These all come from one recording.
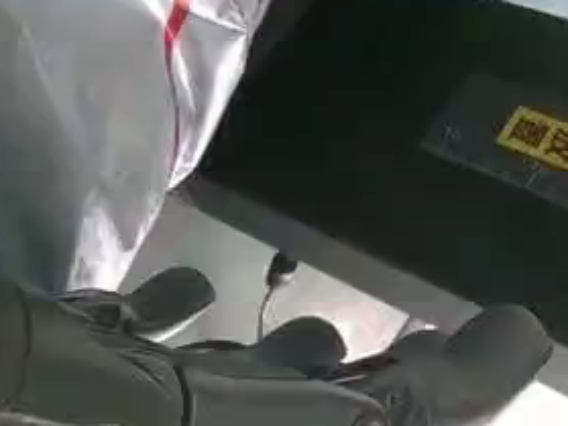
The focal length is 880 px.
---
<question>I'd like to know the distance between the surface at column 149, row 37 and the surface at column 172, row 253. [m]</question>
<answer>approx 0.183 metres</answer>
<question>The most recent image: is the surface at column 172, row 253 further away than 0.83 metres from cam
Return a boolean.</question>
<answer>False</answer>
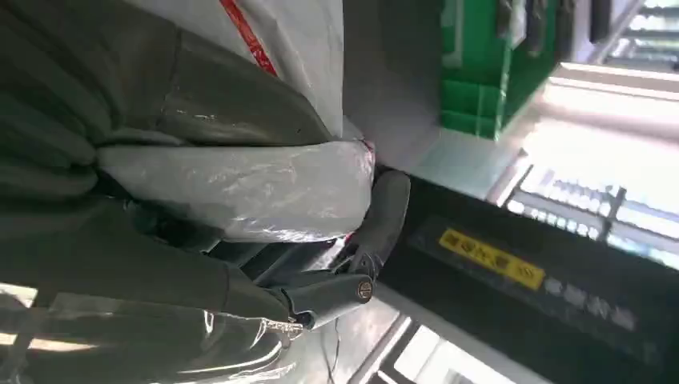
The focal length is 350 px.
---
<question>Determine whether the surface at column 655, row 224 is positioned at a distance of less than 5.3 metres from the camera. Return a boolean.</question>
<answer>True</answer>
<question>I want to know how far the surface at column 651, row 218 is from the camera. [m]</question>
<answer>The surface at column 651, row 218 sits about 2.180 metres away.</answer>
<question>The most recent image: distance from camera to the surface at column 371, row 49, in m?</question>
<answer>Looks like 0.340 metres.</answer>
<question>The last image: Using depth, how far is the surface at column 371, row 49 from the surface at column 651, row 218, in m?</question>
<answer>Around 2.697 metres, point to point.</answer>
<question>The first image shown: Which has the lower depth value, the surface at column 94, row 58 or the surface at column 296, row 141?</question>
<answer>The surface at column 94, row 58 is closer.</answer>
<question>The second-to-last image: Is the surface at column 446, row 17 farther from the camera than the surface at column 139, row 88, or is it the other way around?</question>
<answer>That would be the surface at column 446, row 17.</answer>
